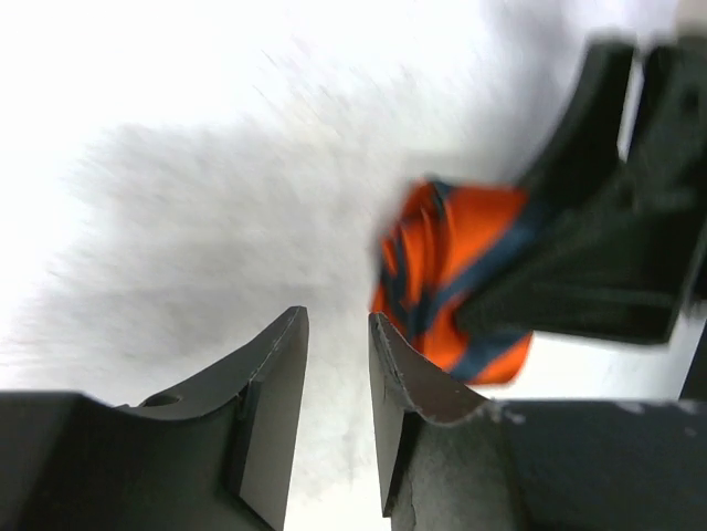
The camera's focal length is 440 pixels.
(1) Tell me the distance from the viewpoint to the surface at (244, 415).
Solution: 7.0 centimetres.
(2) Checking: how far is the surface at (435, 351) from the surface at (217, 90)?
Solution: 13.3 centimetres.
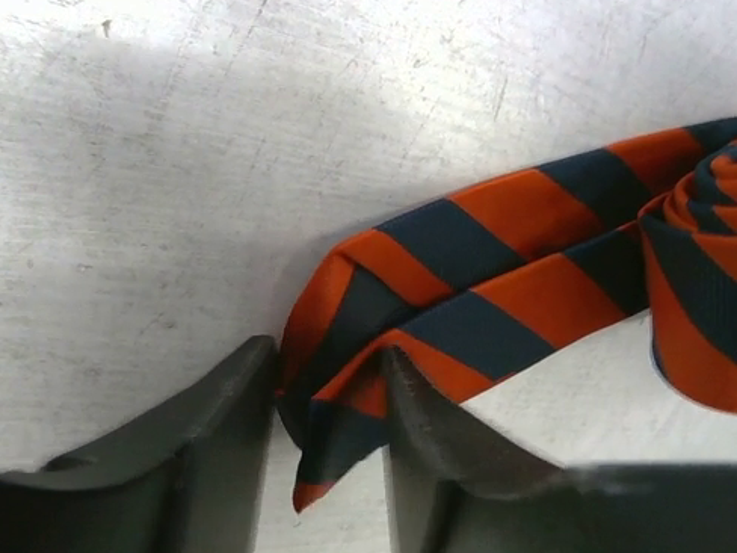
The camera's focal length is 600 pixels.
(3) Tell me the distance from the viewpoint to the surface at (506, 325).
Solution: 17.5 centimetres.
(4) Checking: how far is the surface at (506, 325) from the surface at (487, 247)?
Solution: 2.5 centimetres.
